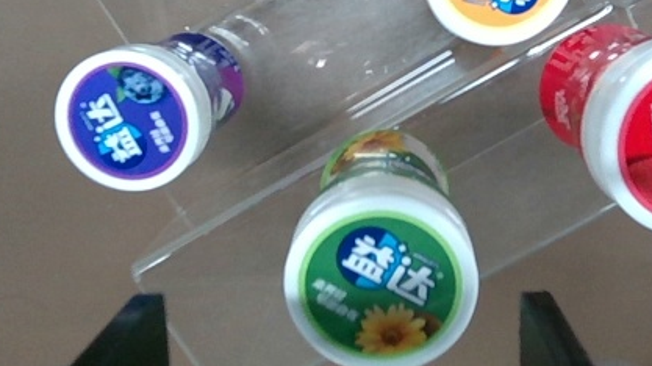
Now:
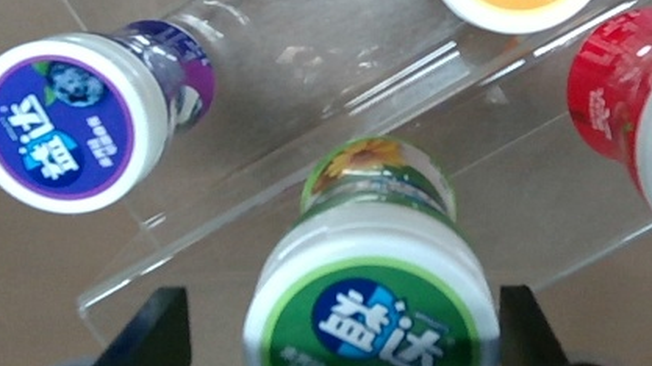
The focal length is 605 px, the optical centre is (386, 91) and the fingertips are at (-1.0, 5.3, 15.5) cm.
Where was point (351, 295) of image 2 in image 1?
[366, 239]
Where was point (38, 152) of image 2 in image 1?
[109, 140]
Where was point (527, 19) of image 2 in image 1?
[505, 34]
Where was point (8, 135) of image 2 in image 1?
[86, 126]
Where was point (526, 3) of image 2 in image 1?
[503, 21]
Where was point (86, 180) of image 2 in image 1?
[148, 163]
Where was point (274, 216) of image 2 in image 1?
[296, 196]
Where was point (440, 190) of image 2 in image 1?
[434, 171]
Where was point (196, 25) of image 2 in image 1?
[227, 37]
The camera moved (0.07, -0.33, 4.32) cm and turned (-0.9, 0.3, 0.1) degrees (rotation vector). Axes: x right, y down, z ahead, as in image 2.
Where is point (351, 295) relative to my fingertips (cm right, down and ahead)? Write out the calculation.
In image 1: (366, 239)
Lens distortion: small
With the camera's turn undone = (366, 239) rotated by (0.9, -0.3, -0.1) degrees = (363, 229)
Parallax in y = 229 - 295 = -66 px
Pixels from centre = 229 - 91 = 138 px
Depth = (focal length * move down - pixels from centre * move ahead) / parallax = (605 * (-0.33) - 138 * 4.32) / (-66) = (-199.65 - 596.16) / (-66) = -795.81 / (-66) = 12.1 cm
Right of the camera = (x - centre x) * depth / focal length = (351 - 386) * 12.1 / 605 = -0.7 cm
Down from the camera = (y - centre y) * depth / focal length = (295 - 91) * 12.1 / 605 = 4.1 cm
From the fingertips = (right, down, depth) - fingertips = (-0.7, 4.1, 12.1) - (-1.0, 5.3, 15.5) = (0.3, -1.2, -3.4) cm
Would the fingertips close on that exact spot? maybe
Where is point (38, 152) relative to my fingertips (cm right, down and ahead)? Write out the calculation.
In image 1: (109, 140)
Lens distortion: small
With the camera's turn undone = (109, 140) rotated by (0.9, -0.3, -0.1) degrees = (106, 131)
Parallax in x = 106 - 38 = 68 px
Pixels from centre = 106 - 386 = -280 px
Depth = (focal length * move right - pixels from centre * move ahead) / parallax = (605 * 0.07 - (-280) * 4.32) / 68 = (42.35 - (-1209.6)) / 68 = 1251.95 / 68 = 18.4 cm
Right of the camera = (x - centre x) * depth / focal length = (38 - 386) * 18.4 / 605 = -10.6 cm
Down from the camera = (y - centre y) * depth / focal length = (152 - 91) * 18.4 / 605 = 1.9 cm
From the fingertips = (right, down, depth) - fingertips = (-10.6, 1.9, 18.4) - (-1.0, 5.3, 15.5) = (-9.6, -3.4, 2.9) cm
Would the fingertips close on that exact spot? no
